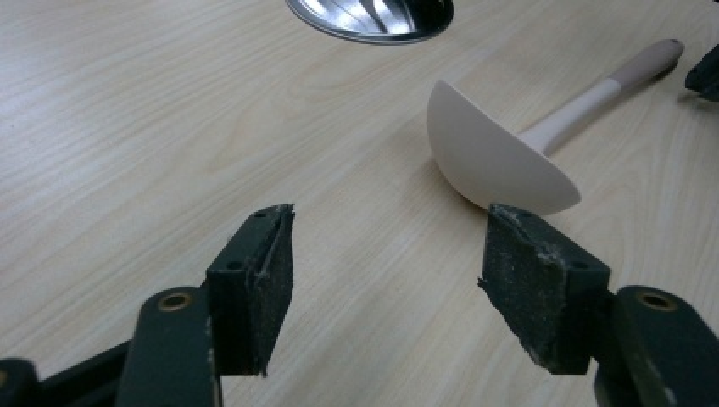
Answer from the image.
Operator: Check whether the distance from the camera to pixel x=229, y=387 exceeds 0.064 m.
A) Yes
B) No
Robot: A
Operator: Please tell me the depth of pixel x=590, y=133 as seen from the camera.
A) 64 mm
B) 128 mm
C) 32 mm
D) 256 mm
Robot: D
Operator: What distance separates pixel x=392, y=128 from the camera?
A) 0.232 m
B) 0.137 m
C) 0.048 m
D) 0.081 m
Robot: A
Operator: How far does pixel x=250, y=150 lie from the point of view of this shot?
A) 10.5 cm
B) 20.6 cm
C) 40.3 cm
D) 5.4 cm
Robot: B
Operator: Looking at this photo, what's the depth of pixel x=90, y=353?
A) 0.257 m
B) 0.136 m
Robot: B
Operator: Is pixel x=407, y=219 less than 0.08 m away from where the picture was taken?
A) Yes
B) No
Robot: B
